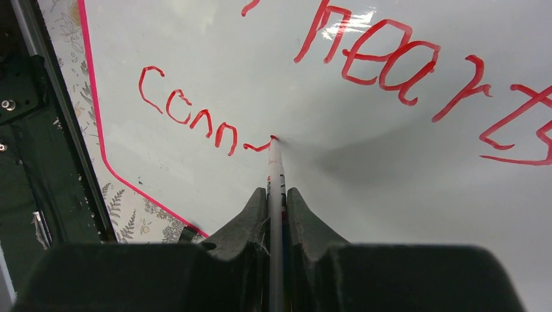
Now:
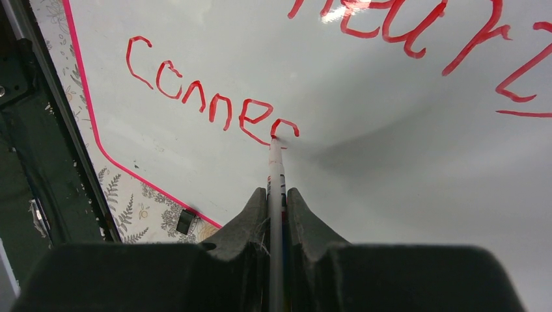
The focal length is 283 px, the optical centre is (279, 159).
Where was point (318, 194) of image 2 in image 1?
hidden
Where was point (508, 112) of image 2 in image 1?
[490, 157]
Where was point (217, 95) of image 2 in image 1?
[223, 124]
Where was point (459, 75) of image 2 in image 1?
[447, 123]
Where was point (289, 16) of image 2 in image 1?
[295, 61]
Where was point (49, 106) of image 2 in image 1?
[58, 121]
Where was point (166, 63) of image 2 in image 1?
[177, 91]
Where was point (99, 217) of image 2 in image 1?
[101, 231]
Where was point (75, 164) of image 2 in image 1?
[80, 178]
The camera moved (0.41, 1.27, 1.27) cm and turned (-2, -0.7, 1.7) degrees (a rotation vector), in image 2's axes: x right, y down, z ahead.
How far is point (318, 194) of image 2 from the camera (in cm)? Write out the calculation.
In image 1: hidden, so can't triangulate
Depth ≈ 21.0 cm
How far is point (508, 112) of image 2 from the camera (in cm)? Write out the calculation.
In image 1: (490, 157)
Lens distortion: small
Without the rotation = (490, 157) rotated by (2, 0.7, -1.7) degrees = (495, 141)
Parallax in y = 141 - 112 = 29 px
Pixels from centre = 141 - 159 = -18 px
Depth = (focal length × move down - pixels from centre × move ahead) / parallax = (283 × 1.27 - (-18) × 1.27) / 29 = (359.41 - (-22.86)) / 29 = 382.27 / 29 = 13.2 cm
